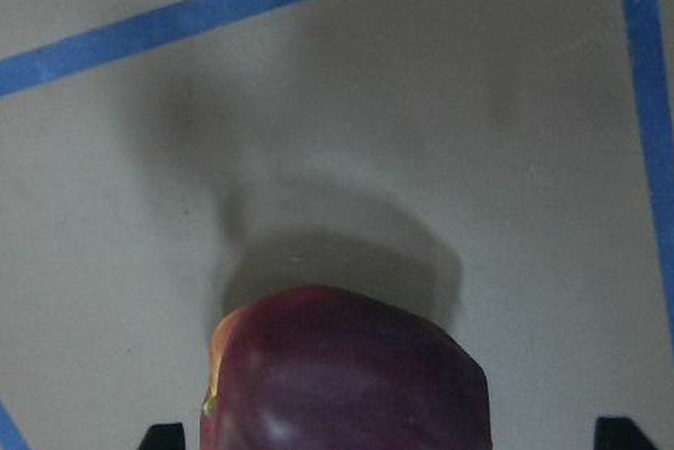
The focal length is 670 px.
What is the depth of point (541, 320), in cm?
20.8
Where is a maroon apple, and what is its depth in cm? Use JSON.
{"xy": [347, 413], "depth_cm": 16.4}
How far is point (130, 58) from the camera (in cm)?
17.2
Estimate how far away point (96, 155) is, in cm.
18.1
